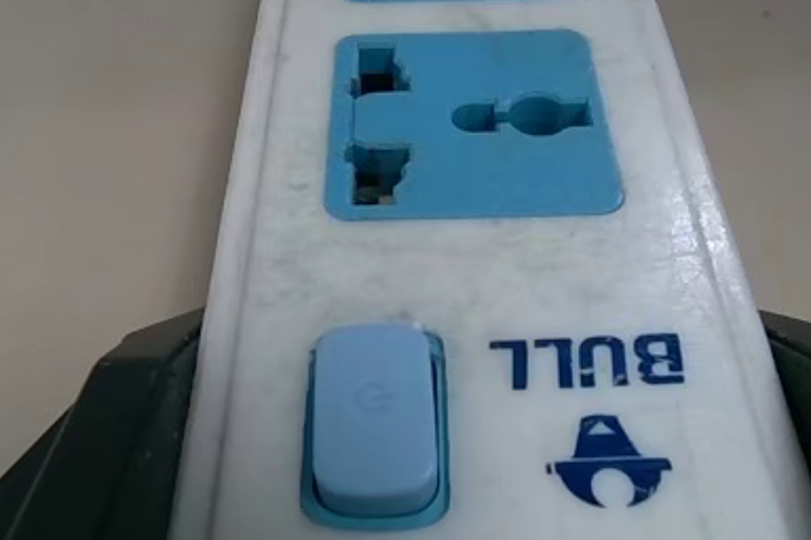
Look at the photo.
> If the gripper were lined up over the power strip but meant to reach the pale blue switch, which way should it shift in the image, left or right?
left
> Picture this frame reflected across its vertical center line. On which side of the power strip, right or left, does the pale blue switch land?
right
